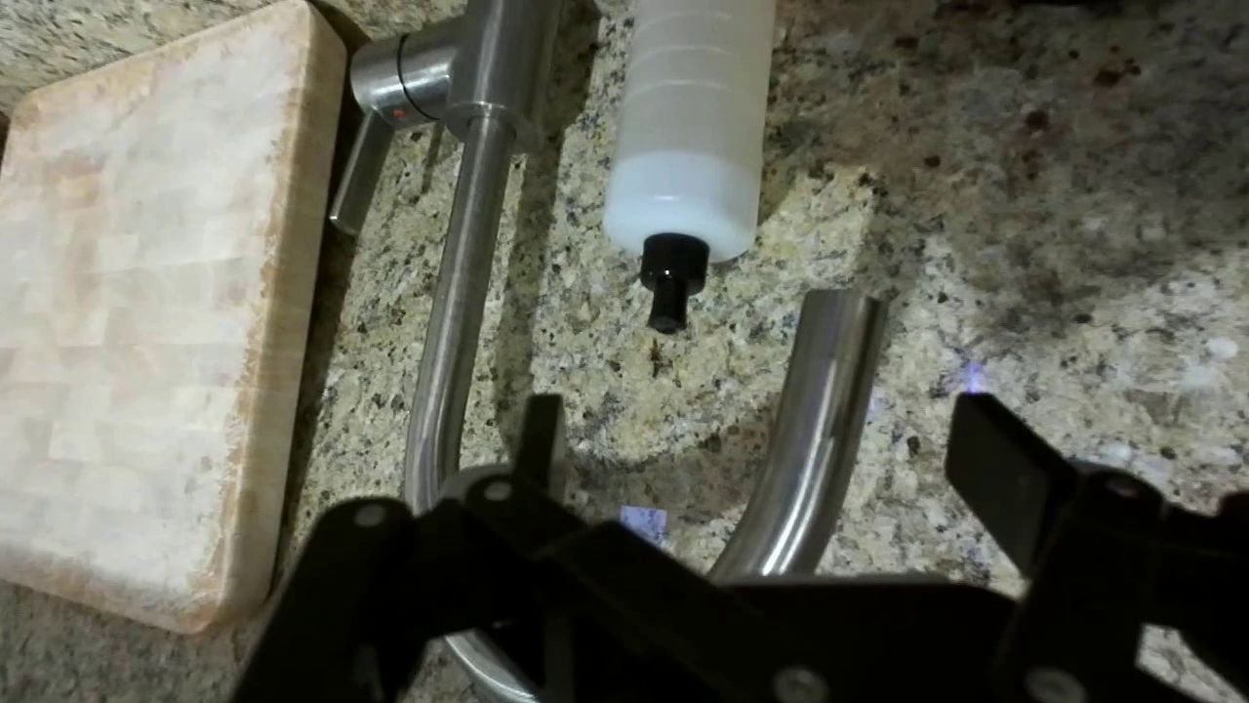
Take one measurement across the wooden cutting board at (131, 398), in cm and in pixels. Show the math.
Real size ≈ 37.4 cm
Edges: (101, 608), (184, 38)
Size in the image = √((184 − 101)² + (608 − 38)²) = 576 px
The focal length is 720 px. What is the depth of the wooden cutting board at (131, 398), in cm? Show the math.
Distance from the camera = focal length × real size / size in the image = 720 × 37.4 / 576 = 46.8 cm
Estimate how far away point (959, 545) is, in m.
0.264
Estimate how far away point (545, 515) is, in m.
0.109
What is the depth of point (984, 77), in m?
0.310
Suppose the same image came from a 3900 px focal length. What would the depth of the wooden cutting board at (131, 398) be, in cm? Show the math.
Distance from the camera = focal length × real size / size in the image = 3900 × 37.4 / 576 = 253.2 cm
